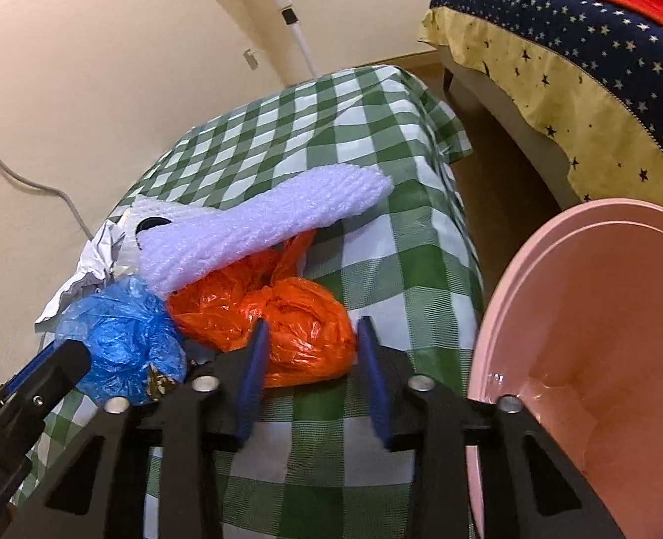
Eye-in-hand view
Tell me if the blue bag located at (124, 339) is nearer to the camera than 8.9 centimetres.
No.
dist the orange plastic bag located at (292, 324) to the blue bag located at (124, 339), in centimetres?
Approximately 8.6 centimetres.
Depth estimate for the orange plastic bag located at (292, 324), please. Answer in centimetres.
Approximately 13.4 centimetres.
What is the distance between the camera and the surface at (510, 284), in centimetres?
Approximately 14.2 centimetres.
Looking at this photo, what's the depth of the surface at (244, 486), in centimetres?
Approximately 11.1 centimetres.
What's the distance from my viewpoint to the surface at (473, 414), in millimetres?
Approximately 71 millimetres.
